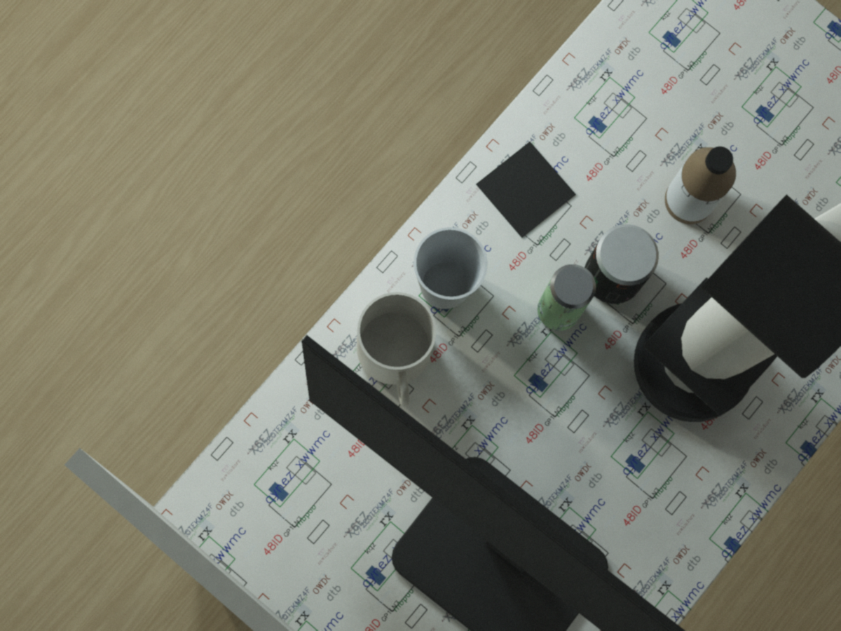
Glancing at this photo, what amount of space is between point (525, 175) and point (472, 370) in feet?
0.841

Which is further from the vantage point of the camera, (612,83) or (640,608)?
(612,83)

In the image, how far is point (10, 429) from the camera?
9.056 feet

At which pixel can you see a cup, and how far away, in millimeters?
(449, 266), 1981 millimeters

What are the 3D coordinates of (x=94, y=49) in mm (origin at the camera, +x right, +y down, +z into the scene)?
(-590, -481, 2910)

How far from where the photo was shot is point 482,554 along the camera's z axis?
1903 millimetres

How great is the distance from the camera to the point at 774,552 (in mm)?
2778

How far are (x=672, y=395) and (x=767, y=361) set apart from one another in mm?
157

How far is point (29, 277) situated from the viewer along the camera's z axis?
2.817 m

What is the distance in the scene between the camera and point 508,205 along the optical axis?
2.002 metres

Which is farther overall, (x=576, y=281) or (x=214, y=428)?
(x=214, y=428)

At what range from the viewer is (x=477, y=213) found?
2.001 m

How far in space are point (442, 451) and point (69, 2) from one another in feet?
5.762

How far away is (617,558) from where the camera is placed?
1920 mm

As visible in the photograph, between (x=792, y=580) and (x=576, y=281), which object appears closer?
(x=576, y=281)

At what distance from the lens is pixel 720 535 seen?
1.931 metres

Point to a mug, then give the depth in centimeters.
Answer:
(395, 340), 195.8 centimeters

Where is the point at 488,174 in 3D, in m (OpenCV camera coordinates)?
(0.084, -0.175, 2.009)

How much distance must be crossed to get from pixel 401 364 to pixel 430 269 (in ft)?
0.405
